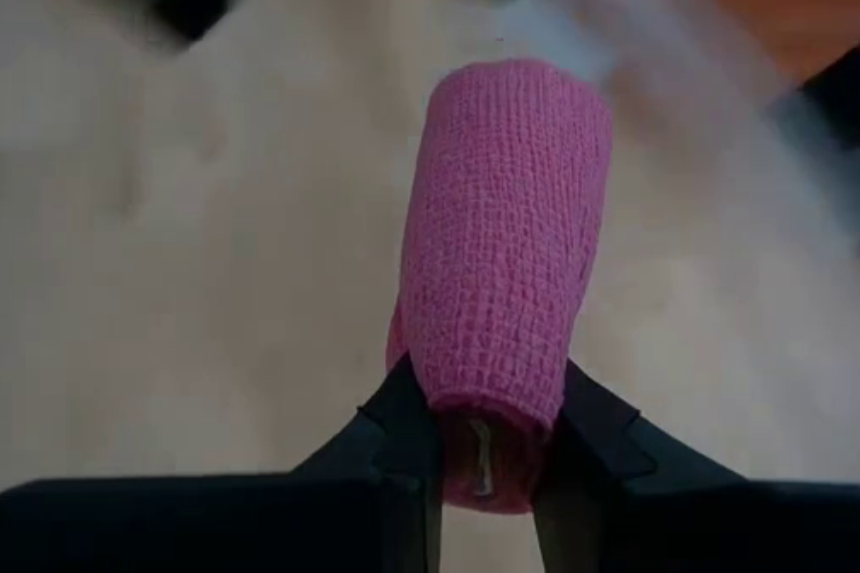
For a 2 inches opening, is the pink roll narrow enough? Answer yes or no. Yes
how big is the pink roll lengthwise 3.7 inches
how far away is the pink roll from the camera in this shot 4.2 inches
